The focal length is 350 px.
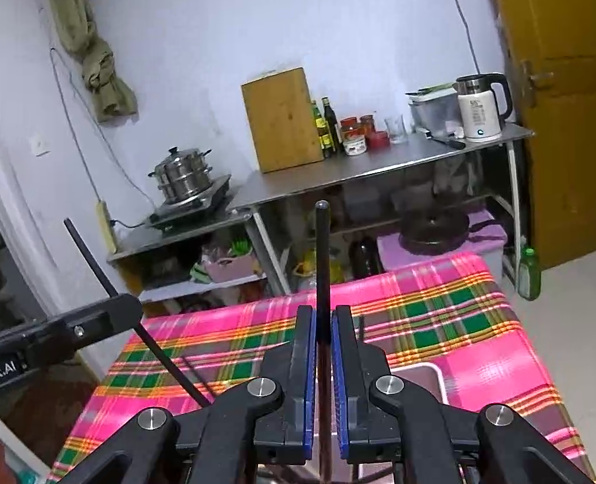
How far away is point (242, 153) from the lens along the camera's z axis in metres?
1.704

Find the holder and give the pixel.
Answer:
[422, 378]

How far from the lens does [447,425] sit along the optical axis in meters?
0.066

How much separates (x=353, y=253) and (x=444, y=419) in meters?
1.698

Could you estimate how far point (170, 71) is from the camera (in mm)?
1546

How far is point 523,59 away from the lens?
3.328ft

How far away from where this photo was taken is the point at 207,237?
1499mm

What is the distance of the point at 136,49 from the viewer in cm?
149.2

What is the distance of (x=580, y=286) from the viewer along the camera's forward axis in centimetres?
121.0

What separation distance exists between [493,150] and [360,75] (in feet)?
2.314

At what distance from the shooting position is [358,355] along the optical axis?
0.308 feet

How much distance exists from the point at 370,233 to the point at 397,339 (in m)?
1.173

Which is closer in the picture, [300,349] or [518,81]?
[300,349]

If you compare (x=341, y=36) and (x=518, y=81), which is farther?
(x=341, y=36)

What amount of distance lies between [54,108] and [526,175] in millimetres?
2081

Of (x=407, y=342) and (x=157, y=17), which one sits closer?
(x=407, y=342)

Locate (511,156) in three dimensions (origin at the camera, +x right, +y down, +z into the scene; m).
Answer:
(0.790, -0.314, 1.109)

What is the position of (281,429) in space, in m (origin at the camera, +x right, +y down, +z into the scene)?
(-0.004, 0.041, 0.070)
